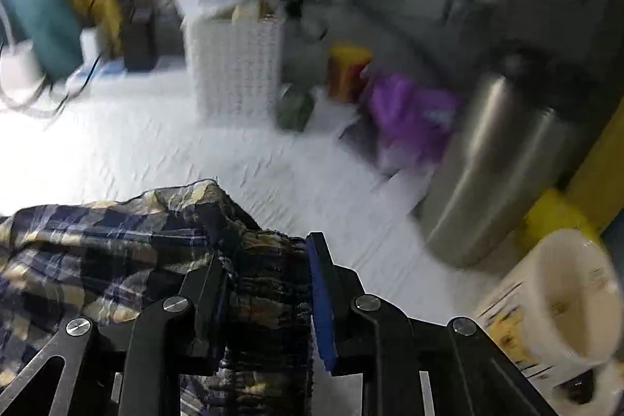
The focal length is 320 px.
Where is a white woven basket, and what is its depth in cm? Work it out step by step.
Pixel: (234, 60)
Endpoints: (190, 71), (280, 68)
Span in pixels = sqrt((280 - 190)^2 + (71 - 68)^2) = 90 px
Real span: about 9.0 cm
Depth = focal length * real span / span in pixels = 320 * 9.0 / 90 = 32.0 cm
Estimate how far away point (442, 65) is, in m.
0.378
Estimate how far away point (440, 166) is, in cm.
20.3
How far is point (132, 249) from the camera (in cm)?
12.1
